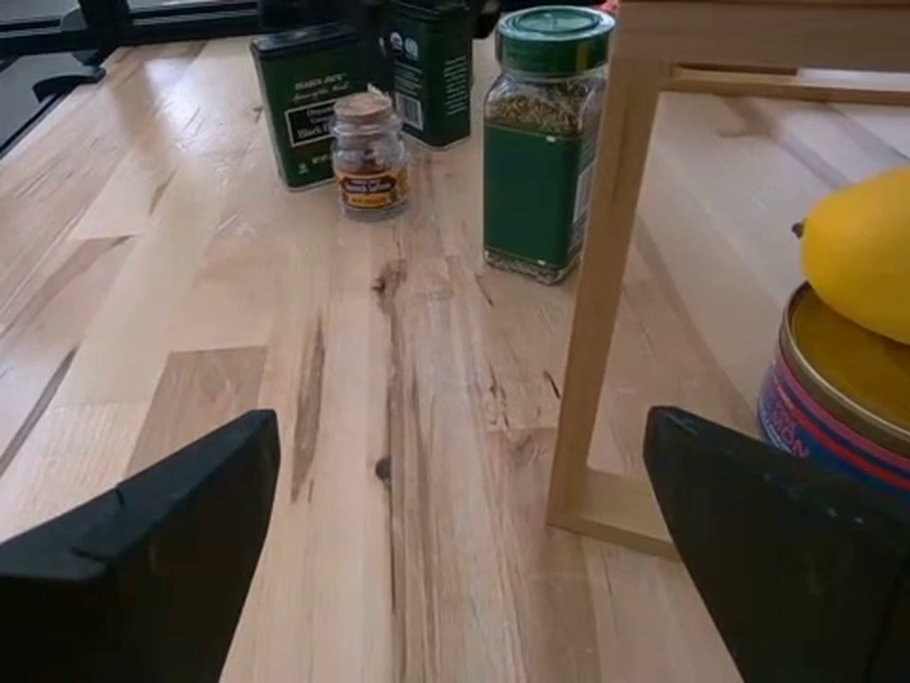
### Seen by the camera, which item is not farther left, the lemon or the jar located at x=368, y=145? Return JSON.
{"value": "the lemon"}

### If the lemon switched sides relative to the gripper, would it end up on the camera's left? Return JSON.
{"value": "yes"}

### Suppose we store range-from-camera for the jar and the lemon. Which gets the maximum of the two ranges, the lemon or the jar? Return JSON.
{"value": "the jar"}

